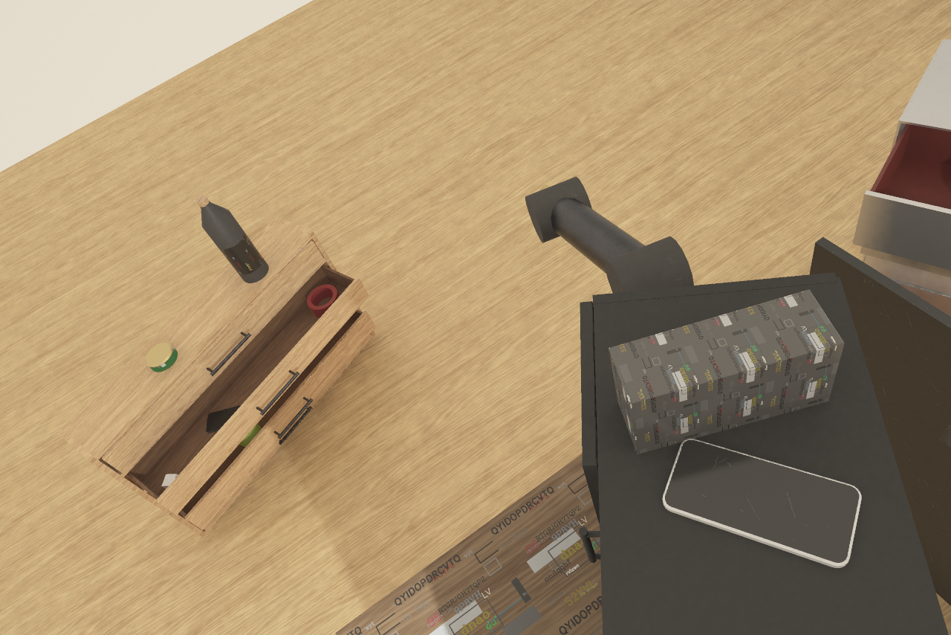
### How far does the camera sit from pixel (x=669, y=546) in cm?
60.5 cm.

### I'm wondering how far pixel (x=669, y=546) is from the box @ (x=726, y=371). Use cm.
15.9 cm.

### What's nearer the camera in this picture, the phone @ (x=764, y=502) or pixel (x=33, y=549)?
The phone @ (x=764, y=502).

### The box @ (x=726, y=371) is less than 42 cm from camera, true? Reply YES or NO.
NO.

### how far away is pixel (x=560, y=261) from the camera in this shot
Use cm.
264.3 cm.

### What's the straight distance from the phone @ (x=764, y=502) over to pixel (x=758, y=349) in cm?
13.1 cm.

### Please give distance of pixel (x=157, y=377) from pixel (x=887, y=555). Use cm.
190.1 cm.

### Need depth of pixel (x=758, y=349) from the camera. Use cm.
59.1 cm.

